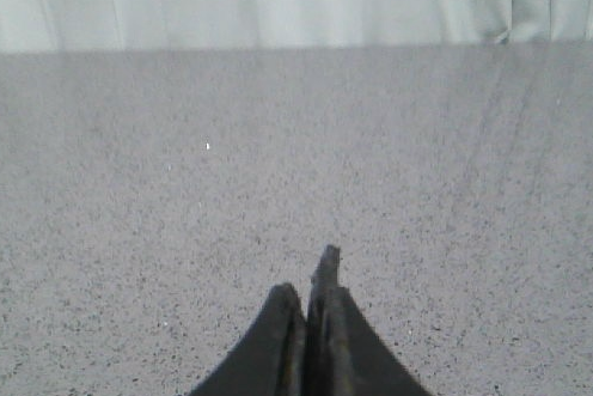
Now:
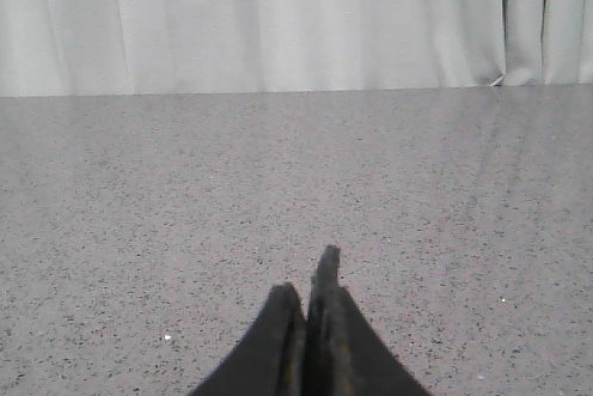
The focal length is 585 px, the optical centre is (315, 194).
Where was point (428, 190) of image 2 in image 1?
[429, 161]
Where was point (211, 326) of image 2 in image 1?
[209, 311]
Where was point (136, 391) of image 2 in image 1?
[135, 382]
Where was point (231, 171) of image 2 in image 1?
[227, 139]
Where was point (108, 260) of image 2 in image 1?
[103, 238]
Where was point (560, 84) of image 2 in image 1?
[566, 41]
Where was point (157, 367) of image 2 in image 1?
[155, 356]
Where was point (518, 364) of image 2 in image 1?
[517, 352]
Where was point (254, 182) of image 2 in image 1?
[250, 151]
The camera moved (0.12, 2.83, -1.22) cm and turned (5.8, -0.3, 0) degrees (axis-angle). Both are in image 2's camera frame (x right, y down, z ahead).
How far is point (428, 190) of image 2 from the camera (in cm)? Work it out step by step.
Match in image 1: (429, 161)
Lens distortion: small
With the camera's turn undone = (429, 161) rotated by (-5.8, 0.3, 0) degrees = (432, 220)
Disparity in y = 220 − 190 = 30 px
Pixels from centre = 220 − 194 = 26 px
Depth = (focal length × move down − pixels from centre × move ahead) / disparity = (585 × 2.83 − 26 × (-1.22)) / 30 = (1655.55 − (-31.72)) / 30 = 1687.27 / 30 = 56.2 cm
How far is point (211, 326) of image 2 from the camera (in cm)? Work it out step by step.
Match in image 1: (209, 311)
Lens distortion: small
With the camera's turn undone = (209, 311) rotated by (-5.8, 0.3, 0) degrees = (209, 374)
Disparity in y = 374 − 326 = 48 px
Pixels from centre = 374 − 194 = 180 px
Depth = (focal length × move down − pixels from centre × move ahead) / disparity = (585 × 2.83 − 180 × (-1.22)) / 48 = (1655.55 − (-219.6)) / 48 = 1875.15 / 48 = 39.1 cm
